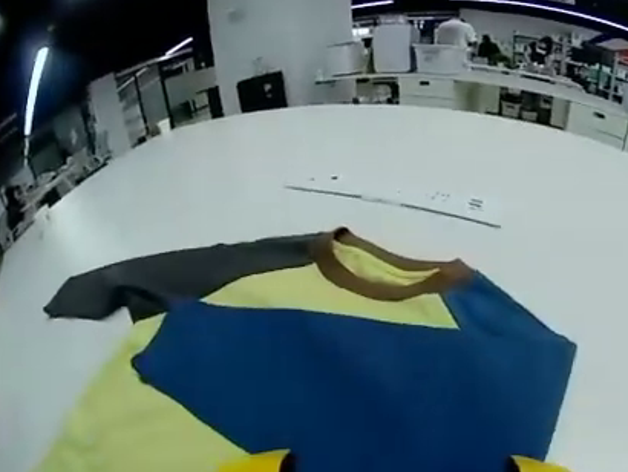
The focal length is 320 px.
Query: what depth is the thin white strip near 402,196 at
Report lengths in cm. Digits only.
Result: 37.8
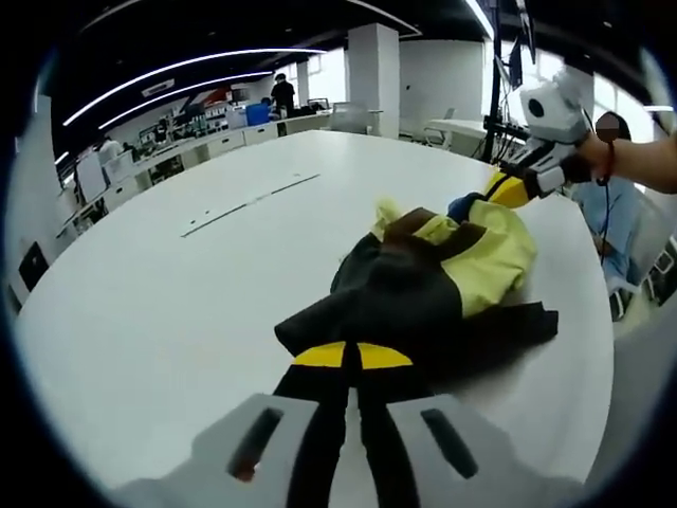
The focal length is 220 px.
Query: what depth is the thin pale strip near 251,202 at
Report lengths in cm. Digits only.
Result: 35.4
